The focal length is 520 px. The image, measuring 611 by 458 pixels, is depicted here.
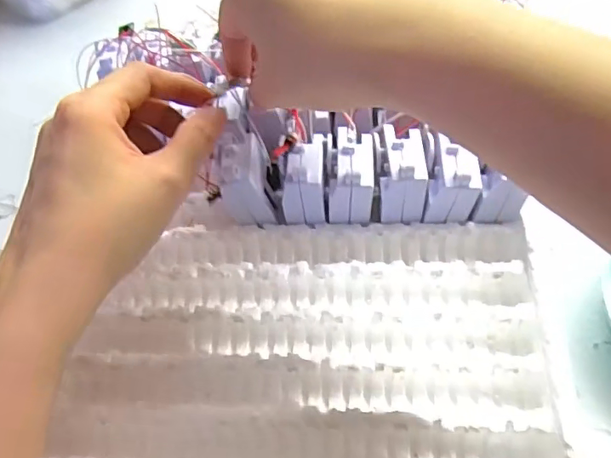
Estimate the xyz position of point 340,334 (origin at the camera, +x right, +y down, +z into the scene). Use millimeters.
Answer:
(19, 56, 275)

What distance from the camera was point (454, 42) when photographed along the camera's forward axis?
0.166 metres

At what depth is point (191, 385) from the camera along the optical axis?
270mm

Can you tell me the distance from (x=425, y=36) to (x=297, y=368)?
0.164 m

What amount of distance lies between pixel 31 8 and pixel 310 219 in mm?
400

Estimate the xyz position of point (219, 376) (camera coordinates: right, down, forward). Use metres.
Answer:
(-0.044, 0.076, 0.266)

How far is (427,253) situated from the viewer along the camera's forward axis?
0.297 metres

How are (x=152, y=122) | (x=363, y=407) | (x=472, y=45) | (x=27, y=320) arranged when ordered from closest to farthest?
(x=472, y=45)
(x=27, y=320)
(x=363, y=407)
(x=152, y=122)

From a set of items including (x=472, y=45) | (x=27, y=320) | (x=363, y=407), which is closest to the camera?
(x=472, y=45)

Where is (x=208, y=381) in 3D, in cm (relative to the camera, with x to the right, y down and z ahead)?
(-5.0, 7.9, 26.8)

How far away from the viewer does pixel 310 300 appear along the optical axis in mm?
291

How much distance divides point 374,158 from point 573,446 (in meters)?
0.160

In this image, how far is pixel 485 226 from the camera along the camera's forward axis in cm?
28.7

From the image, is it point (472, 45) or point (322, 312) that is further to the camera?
point (322, 312)

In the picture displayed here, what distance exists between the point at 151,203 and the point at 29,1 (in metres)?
0.395

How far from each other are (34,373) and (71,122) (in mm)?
108

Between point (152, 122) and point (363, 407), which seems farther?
point (152, 122)

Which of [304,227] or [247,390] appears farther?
[304,227]

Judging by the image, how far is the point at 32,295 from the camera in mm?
212

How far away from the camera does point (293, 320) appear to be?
0.272 metres

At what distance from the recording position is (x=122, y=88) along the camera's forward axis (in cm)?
24.1

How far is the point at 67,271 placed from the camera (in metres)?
0.218

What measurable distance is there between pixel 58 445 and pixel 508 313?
0.240 m
